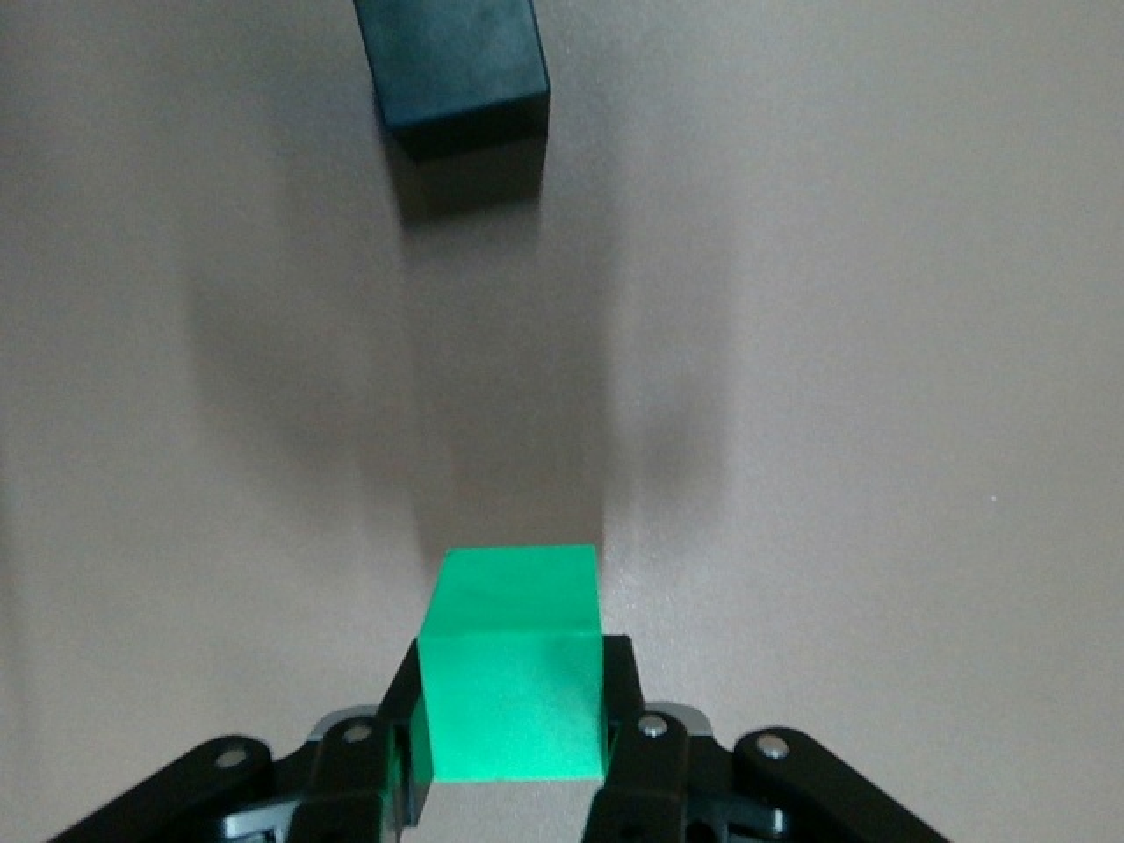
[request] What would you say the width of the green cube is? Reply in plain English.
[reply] Roughly 1.3 in.
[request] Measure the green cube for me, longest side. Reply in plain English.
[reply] It comes to about 1.9 in.
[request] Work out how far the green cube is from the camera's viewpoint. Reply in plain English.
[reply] 4.9 in from the camera.
